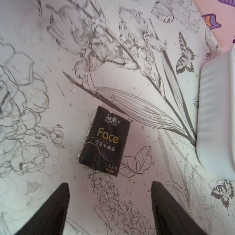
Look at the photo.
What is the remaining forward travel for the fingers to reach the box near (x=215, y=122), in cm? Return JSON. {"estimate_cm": 13.1}
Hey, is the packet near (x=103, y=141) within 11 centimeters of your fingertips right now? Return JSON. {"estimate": true}
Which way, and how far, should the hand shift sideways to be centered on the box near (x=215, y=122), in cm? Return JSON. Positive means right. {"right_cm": 17.4}
